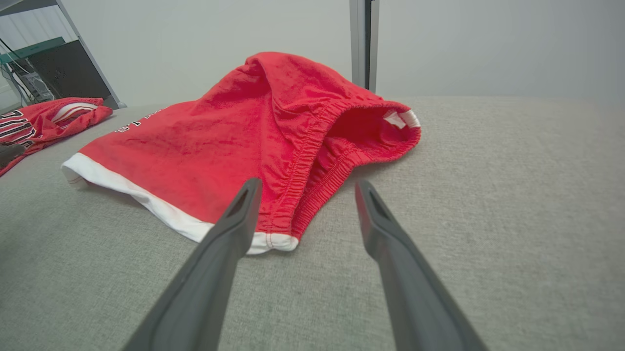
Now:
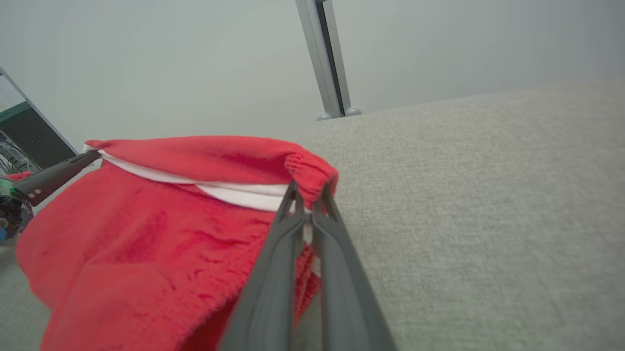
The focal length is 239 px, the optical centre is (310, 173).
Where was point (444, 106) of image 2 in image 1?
[455, 99]
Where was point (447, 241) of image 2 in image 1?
[446, 160]
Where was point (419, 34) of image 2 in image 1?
[445, 43]
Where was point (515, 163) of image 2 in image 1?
[492, 132]
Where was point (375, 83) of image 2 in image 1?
[401, 77]
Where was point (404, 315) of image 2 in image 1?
[420, 183]
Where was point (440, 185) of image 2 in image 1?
[446, 137]
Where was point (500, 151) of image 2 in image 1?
[485, 126]
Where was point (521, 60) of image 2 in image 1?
[523, 80]
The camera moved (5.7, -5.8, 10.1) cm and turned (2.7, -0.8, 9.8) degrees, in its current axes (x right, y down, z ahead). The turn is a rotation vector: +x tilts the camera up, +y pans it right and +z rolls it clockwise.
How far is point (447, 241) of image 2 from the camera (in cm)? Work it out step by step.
Match in image 1: (446, 160)
Lens distortion: small
Without the rotation = (446, 160) rotated by (-2.7, 0.8, -9.8) degrees = (447, 148)
Shift in y = 148 - 241 = -93 px
Pixels from centre = 148 - 173 = -25 px
Depth = (focal length · move down - pixels from centre · move ahead) / shift = (239 · (-5.8) - (-25) · 10.1) / (-93) = (-1386.2 - (-252.5)) / (-93) = -1133.7 / (-93) = 12.2 cm
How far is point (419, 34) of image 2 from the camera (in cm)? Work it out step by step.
Match in image 1: (445, 43)
Lens distortion: small
Without the rotation = (445, 43) rotated by (-2.7, 0.8, -9.8) degrees = (423, 36)
Shift in x = 423 - 419 = 4 px, too small to triangulate
Depth ≈ 44.3 cm
